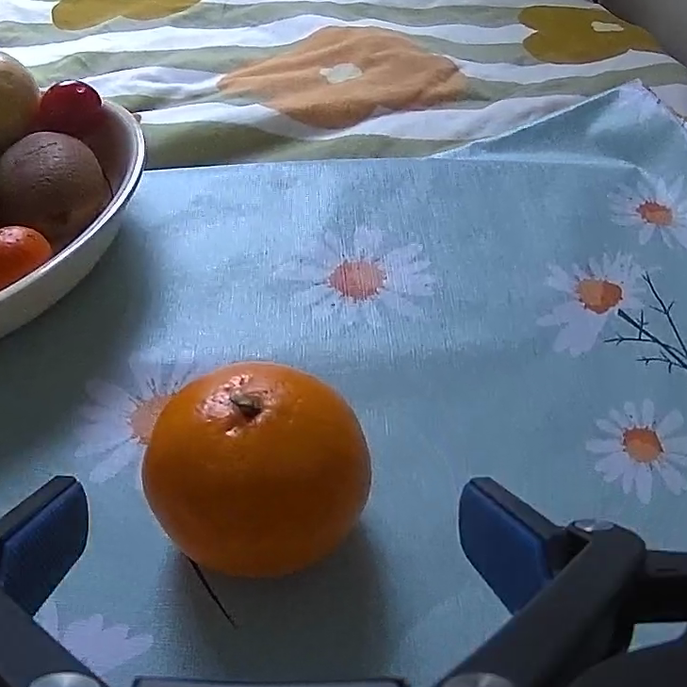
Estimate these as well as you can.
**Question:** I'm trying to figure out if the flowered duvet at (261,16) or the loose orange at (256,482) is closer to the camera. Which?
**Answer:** The loose orange is in front.

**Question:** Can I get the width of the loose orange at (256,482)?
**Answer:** Best guess: 57 mm.

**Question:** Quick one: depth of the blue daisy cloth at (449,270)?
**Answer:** The camera is 272 mm from the blue daisy cloth at (449,270).

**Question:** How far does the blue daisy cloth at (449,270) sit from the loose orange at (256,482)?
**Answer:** Around 144 mm, point to point.

